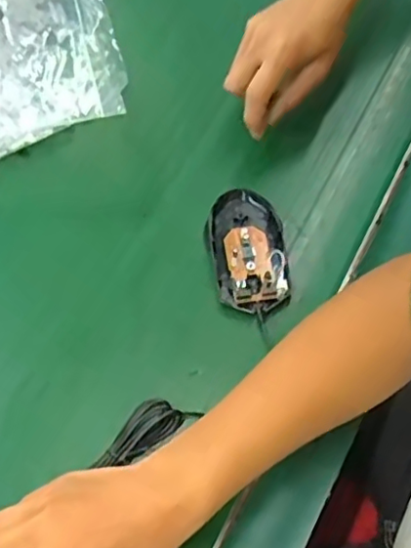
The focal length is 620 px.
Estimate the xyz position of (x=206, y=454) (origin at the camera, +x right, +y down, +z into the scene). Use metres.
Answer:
(0.001, 0.108, 0.361)

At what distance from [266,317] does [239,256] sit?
0.190 feet

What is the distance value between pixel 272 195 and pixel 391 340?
0.704 feet

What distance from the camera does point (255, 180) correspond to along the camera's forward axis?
579mm

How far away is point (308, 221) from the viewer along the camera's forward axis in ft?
1.782

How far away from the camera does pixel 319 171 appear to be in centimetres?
57.7

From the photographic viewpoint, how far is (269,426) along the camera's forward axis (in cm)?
35.7

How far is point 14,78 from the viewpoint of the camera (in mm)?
571

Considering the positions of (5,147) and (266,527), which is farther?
(5,147)

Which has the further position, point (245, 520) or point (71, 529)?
point (245, 520)

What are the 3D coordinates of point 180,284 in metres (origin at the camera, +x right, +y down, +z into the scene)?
(-0.028, 0.013, 0.688)

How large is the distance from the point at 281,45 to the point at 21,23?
28.7 centimetres

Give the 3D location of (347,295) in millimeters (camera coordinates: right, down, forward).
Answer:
(87, 13, 376)

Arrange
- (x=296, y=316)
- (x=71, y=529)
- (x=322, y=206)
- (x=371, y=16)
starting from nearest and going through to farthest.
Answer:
(x=71, y=529)
(x=296, y=316)
(x=322, y=206)
(x=371, y=16)

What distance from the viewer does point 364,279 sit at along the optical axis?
388mm

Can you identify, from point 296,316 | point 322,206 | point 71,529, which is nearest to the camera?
point 71,529

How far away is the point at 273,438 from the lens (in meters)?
0.359

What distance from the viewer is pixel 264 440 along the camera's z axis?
0.357 meters

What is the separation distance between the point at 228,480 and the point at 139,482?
55 mm

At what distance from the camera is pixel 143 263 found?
0.674 metres

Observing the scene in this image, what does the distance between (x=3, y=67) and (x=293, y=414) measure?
411 mm

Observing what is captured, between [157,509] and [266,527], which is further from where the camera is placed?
[266,527]

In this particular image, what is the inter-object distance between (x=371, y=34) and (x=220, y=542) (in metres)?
0.913
